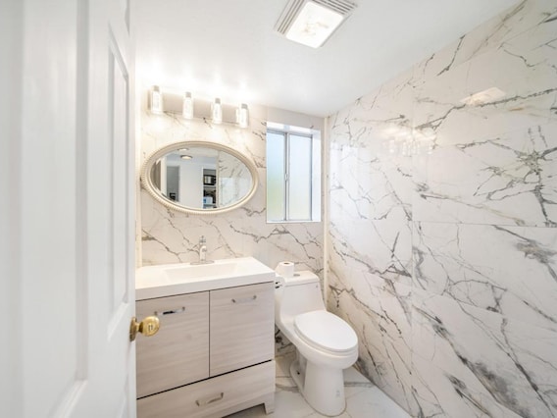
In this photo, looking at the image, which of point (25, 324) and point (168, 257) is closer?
point (25, 324)

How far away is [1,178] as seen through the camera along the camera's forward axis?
0.24 meters

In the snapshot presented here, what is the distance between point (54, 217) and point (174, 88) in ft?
5.80

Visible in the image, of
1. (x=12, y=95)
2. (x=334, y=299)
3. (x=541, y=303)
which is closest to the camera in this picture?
(x=12, y=95)

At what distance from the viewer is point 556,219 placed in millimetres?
903

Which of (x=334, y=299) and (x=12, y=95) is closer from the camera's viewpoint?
(x=12, y=95)

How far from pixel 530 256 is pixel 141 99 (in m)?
2.36

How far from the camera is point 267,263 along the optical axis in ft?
6.71

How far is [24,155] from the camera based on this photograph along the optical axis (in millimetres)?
264

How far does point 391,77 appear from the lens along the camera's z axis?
5.17 feet

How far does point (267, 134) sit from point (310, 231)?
101 centimetres

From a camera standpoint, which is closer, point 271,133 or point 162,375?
point 162,375

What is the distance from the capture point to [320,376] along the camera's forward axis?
1528 millimetres

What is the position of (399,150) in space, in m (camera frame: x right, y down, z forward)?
(0.81, -0.39, 1.53)

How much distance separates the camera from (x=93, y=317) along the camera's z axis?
0.44 m

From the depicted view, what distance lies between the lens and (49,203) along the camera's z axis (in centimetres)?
32

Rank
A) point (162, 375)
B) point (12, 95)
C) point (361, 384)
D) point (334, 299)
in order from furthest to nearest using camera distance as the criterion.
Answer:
point (334, 299) → point (361, 384) → point (162, 375) → point (12, 95)

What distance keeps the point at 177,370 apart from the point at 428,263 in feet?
5.11

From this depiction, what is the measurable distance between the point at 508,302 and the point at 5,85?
5.39 ft

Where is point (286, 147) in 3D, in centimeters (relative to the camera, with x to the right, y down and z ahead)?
(9, -62, 233)

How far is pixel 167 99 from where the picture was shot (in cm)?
173

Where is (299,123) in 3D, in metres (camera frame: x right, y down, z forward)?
(0.21, -0.81, 2.18)

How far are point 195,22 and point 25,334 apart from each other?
1403 mm
